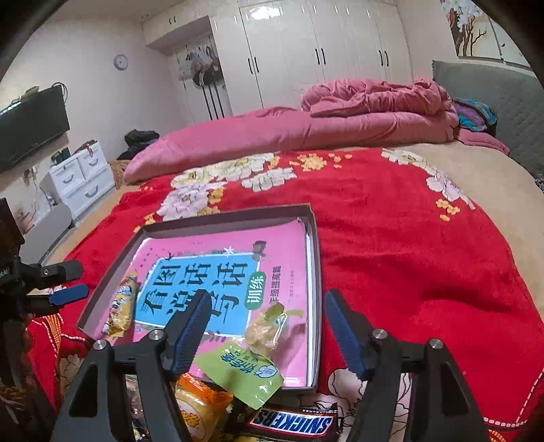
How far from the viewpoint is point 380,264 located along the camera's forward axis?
0.20 meters

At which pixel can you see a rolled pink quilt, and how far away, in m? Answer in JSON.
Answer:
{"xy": [306, 133], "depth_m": 0.566}

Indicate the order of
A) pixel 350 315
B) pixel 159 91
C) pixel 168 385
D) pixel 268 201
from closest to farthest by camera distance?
pixel 168 385
pixel 350 315
pixel 268 201
pixel 159 91

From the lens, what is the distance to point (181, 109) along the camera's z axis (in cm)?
263.7

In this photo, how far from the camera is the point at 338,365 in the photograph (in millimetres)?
141

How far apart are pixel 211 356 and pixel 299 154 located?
0.48 m

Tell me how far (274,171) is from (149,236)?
288mm

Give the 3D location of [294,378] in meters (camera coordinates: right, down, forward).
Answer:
(0.020, 0.113, 0.141)

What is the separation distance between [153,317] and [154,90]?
312.4cm

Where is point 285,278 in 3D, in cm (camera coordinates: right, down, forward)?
(1.7, 4.4, 22.6)

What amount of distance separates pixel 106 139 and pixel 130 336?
2.27 meters

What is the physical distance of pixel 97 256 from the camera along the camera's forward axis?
0.34 meters

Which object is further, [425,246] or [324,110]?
[324,110]

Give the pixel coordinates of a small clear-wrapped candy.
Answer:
(267, 328)

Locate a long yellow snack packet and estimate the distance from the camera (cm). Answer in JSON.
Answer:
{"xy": [122, 306], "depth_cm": 20.3}

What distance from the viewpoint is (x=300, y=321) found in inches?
7.17

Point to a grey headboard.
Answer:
(493, 102)

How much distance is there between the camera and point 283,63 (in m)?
1.80

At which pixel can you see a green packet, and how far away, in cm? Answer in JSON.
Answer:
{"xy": [243, 372], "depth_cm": 12.7}

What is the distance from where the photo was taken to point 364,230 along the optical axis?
0.804ft

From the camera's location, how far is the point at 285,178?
1.239ft

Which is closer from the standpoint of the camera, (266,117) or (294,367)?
(294,367)

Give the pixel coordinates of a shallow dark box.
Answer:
[315,272]
